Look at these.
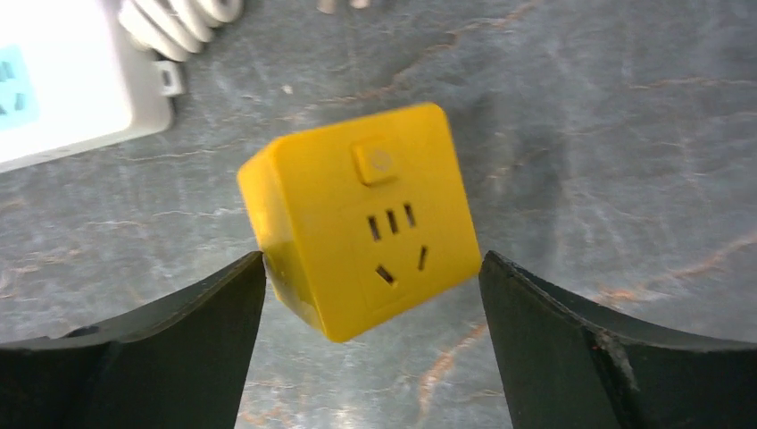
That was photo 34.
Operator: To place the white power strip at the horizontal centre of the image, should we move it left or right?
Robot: right
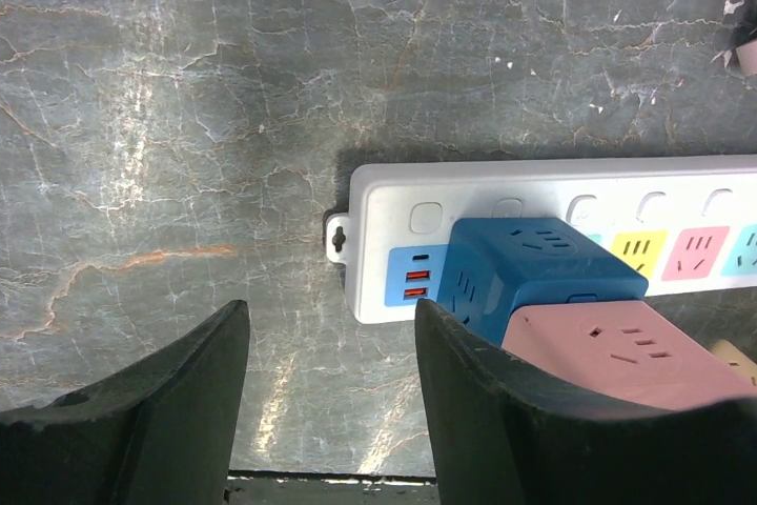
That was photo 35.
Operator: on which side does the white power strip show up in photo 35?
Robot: right
